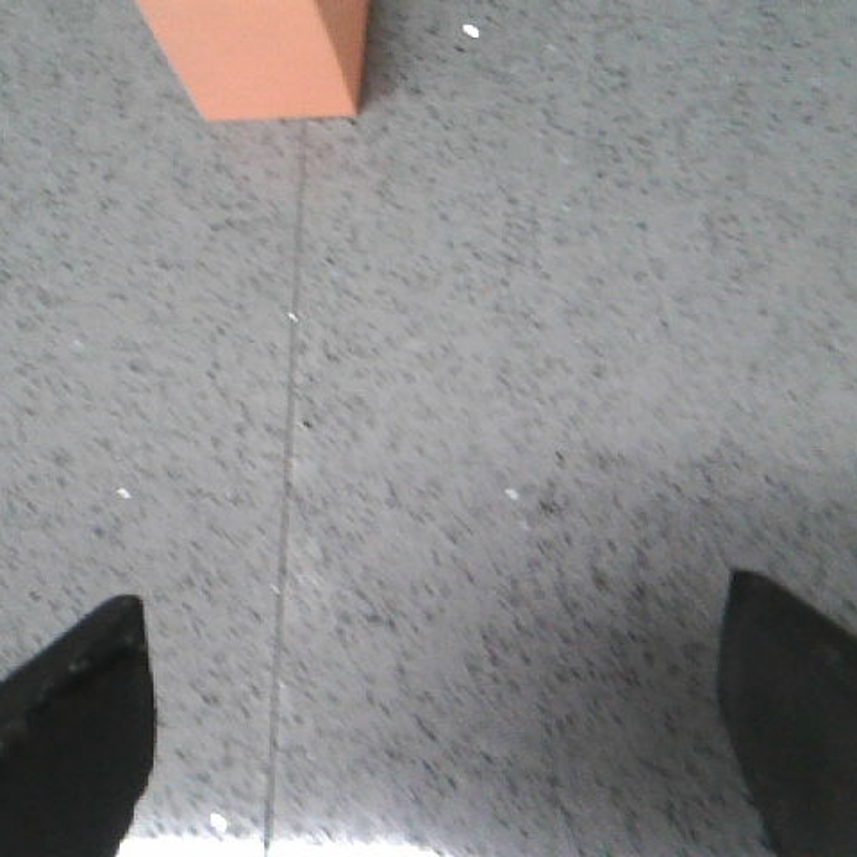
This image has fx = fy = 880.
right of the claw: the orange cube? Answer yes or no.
No.
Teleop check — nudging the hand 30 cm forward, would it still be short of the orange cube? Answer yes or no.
No.
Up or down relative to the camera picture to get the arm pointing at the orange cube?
That's a move up.
